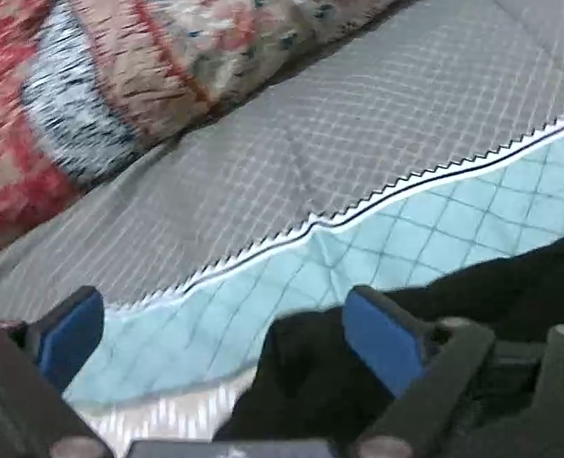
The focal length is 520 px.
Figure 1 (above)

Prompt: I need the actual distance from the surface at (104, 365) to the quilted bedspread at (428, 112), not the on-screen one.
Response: 11.7 inches

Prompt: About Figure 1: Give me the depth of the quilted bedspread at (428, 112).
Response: 14.7 inches

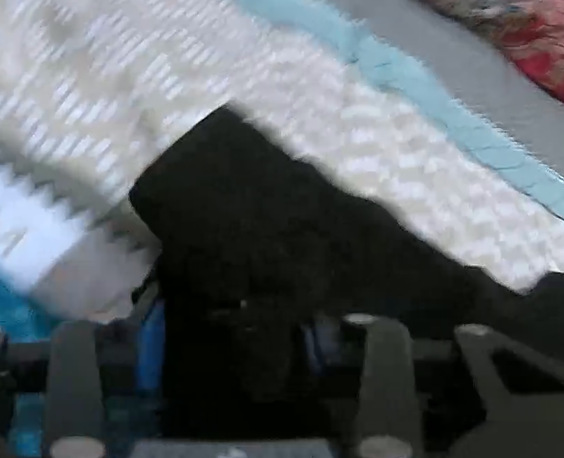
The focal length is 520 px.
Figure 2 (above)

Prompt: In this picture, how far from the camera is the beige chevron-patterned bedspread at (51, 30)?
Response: 10.5 inches

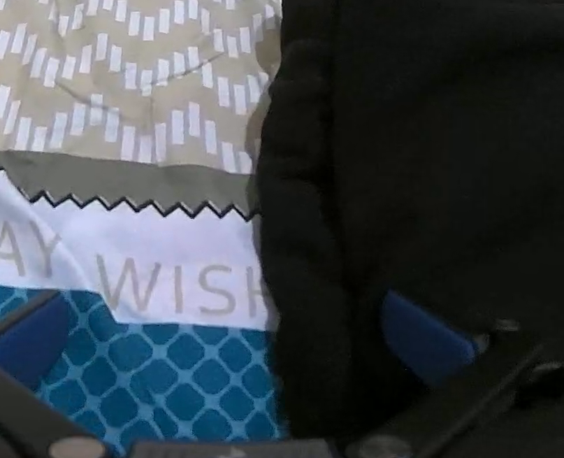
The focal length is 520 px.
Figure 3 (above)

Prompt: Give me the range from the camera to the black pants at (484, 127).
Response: 6.4 inches

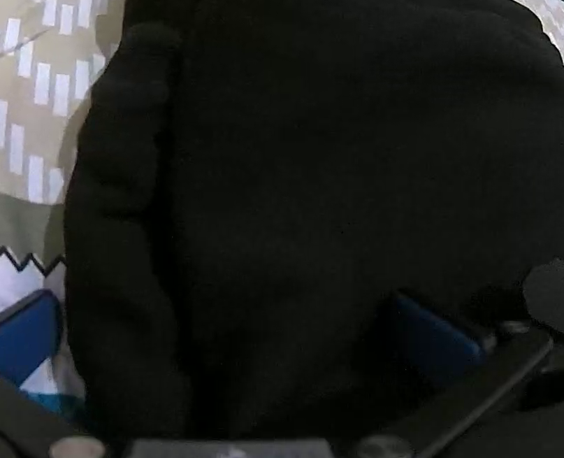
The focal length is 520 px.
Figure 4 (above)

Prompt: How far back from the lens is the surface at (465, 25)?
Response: 5.8 inches

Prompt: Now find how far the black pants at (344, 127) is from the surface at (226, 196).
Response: 1.4 inches

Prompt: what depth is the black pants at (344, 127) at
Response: 5.2 inches

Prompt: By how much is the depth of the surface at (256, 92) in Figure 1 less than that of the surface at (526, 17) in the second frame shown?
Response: 5.6 inches

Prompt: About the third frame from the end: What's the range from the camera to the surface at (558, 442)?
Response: 2.4 inches

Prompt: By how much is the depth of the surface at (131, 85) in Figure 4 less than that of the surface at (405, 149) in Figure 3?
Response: 1.3 inches

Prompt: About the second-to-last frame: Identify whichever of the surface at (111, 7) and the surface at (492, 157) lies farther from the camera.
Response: the surface at (111, 7)

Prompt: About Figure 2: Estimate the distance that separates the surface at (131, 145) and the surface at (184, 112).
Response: 1.8 inches

